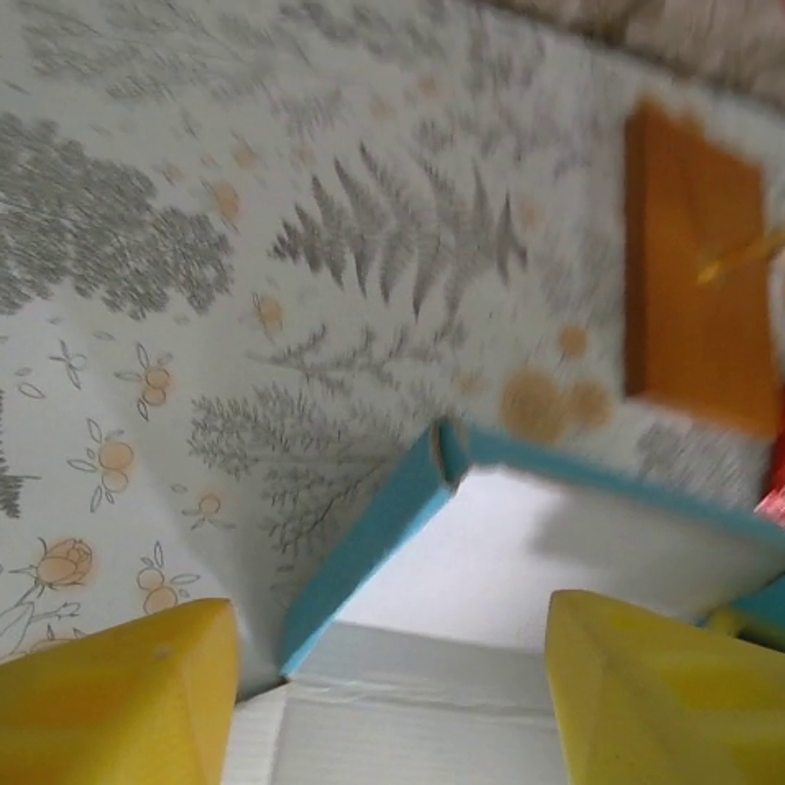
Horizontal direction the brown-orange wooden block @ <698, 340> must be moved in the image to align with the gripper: left.
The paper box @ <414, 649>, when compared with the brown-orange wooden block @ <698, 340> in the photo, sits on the left.
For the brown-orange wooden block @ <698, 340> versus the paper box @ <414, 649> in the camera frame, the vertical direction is up.
